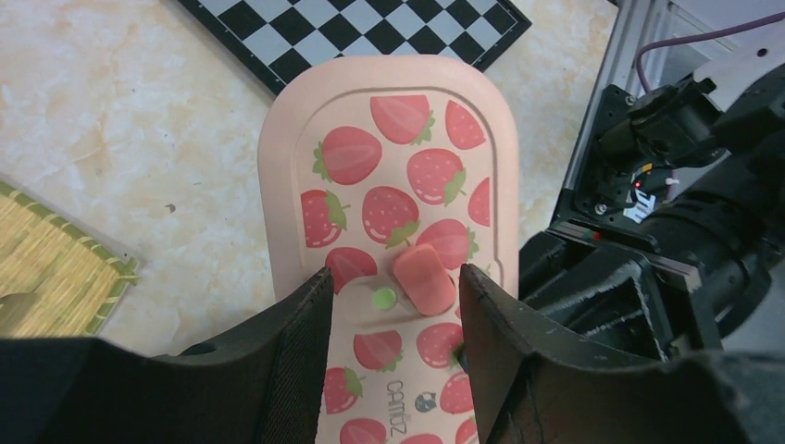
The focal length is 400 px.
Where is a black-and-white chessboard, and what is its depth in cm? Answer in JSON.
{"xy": [284, 34], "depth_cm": 41.8}
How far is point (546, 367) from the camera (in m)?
0.062
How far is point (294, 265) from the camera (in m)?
0.152
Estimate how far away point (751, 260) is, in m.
0.187
